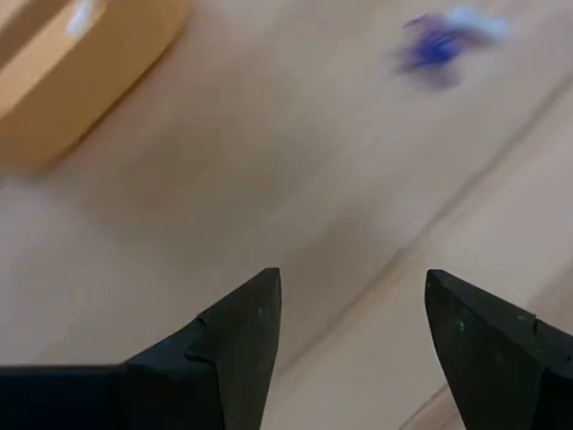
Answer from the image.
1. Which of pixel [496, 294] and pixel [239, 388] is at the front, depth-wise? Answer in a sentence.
For pixel [496, 294] versus pixel [239, 388], closer to the camera is pixel [239, 388].
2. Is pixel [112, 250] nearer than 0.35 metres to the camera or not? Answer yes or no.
yes
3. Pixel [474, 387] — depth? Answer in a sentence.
The camera depth at pixel [474, 387] is 0.076 metres.
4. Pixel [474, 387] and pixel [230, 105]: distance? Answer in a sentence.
The distance of pixel [474, 387] from pixel [230, 105] is about 0.140 metres.
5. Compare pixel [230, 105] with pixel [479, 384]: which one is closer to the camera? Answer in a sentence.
Of the two, pixel [230, 105] and pixel [479, 384], the one nearest the camera is pixel [479, 384].
